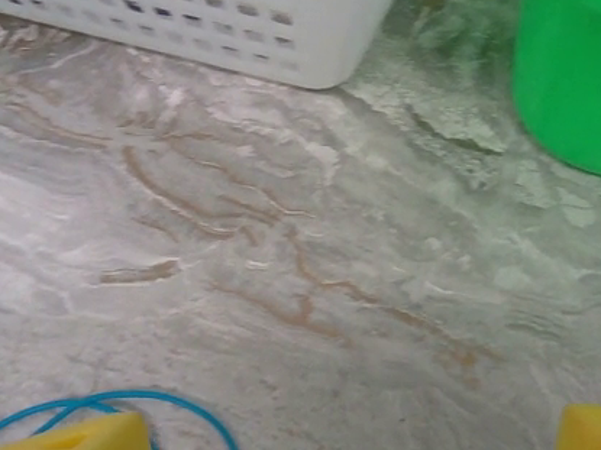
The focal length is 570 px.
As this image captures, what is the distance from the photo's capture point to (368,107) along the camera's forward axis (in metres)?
0.212

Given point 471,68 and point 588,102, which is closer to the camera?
point 588,102

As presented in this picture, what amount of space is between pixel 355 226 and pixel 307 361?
0.156 feet

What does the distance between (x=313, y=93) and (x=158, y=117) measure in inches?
2.27

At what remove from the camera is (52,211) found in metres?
0.192

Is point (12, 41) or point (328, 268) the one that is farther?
point (12, 41)

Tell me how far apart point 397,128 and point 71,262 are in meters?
0.120

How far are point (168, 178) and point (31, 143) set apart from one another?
0.167 feet

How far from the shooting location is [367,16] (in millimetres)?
165

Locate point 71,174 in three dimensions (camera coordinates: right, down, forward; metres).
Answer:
(-0.077, -0.017, 0.198)

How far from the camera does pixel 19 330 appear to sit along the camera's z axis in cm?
17.2

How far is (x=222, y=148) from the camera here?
0.668ft

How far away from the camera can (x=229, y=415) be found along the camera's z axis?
16.0cm

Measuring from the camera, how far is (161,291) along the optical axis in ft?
0.584

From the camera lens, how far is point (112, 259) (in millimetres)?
183

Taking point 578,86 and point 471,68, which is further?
point 471,68

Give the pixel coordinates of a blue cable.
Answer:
[171, 398]

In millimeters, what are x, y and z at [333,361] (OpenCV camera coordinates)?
(10, 40, 167)
